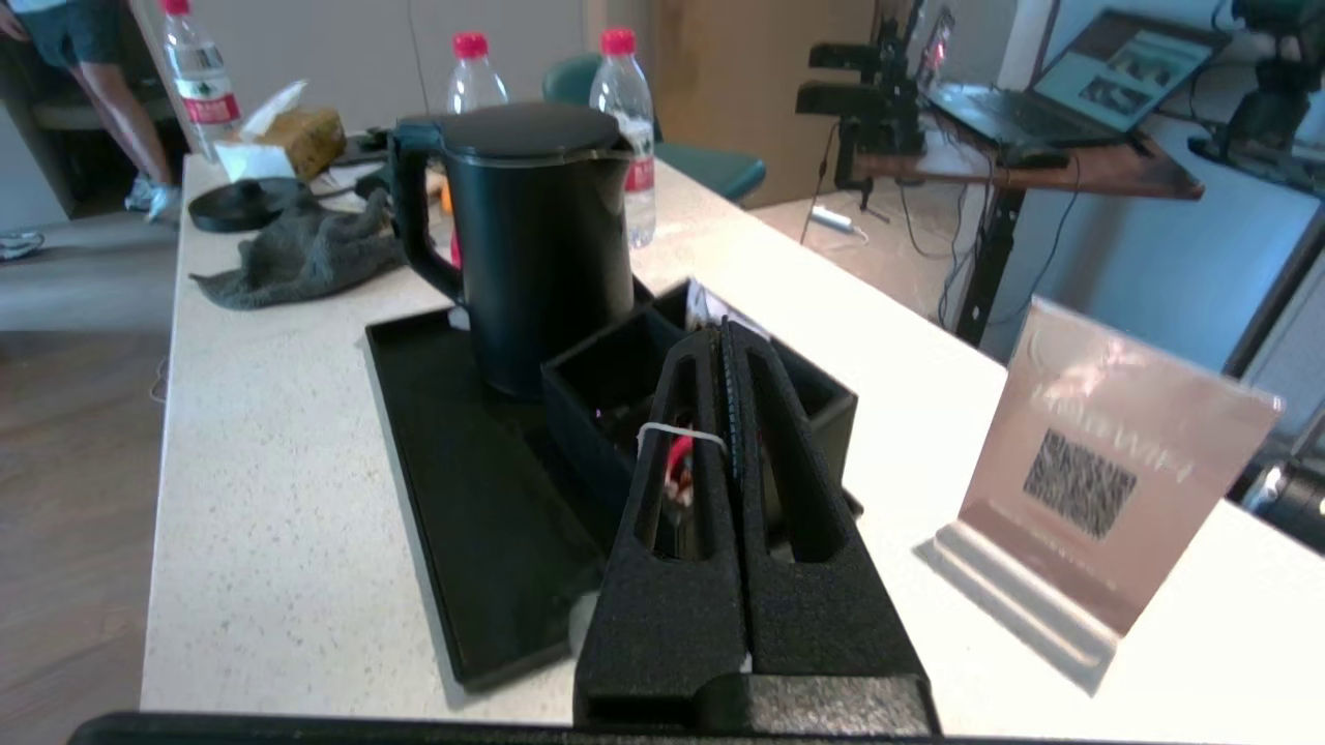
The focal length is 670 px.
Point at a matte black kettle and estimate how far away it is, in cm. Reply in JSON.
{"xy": [538, 238], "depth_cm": 44.2}
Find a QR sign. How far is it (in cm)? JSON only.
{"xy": [1108, 467], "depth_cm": 30.8}
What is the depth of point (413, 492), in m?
0.416
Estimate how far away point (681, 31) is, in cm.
222.9
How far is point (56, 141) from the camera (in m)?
3.259
